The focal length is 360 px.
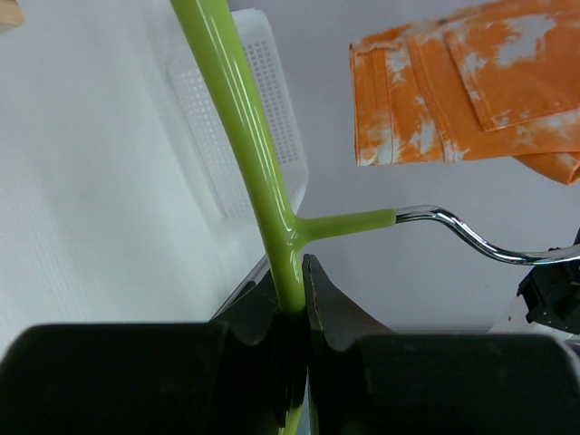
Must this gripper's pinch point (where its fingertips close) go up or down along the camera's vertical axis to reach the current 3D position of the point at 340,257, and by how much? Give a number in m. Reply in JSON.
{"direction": "down", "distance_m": 0.079}

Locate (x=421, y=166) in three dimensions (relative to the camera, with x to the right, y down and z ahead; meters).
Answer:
(0.269, -0.109, 0.746)

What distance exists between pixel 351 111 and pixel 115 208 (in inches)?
20.40

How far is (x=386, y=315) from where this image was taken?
2.929 feet

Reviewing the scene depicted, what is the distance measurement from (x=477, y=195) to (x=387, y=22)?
0.390 metres

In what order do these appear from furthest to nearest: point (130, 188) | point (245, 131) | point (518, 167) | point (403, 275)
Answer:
point (403, 275) > point (518, 167) > point (130, 188) > point (245, 131)

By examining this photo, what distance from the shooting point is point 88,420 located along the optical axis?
0.029m

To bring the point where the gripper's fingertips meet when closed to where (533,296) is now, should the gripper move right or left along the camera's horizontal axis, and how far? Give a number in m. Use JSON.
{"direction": "right", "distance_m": 0.294}

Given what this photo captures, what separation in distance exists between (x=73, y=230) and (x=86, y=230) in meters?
0.015

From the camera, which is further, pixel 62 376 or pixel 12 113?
pixel 12 113

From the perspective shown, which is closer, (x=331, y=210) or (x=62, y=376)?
(x=62, y=376)

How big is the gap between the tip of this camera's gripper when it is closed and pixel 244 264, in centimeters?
55.9

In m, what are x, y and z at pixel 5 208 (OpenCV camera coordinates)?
(-0.247, -0.008, 0.299)

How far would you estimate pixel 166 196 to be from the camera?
0.497 m

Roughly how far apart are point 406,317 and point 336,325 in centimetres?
87.6

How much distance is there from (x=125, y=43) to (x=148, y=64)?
41mm

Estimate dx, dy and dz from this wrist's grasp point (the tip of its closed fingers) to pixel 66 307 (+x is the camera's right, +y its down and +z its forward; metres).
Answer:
(-0.223, 0.068, 0.192)

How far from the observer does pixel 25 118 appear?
32.3cm

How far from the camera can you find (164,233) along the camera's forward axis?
1.594ft

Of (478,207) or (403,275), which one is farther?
(403,275)

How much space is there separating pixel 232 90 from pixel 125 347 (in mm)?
50

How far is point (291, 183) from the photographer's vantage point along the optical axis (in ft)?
2.487

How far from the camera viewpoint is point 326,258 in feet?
2.894

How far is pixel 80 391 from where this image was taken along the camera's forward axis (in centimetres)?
3.1

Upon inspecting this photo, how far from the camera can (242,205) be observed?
0.627 meters

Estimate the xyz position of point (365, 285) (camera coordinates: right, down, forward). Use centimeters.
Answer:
(17.6, 16.8, 87.7)

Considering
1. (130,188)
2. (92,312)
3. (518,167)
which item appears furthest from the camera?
(518,167)
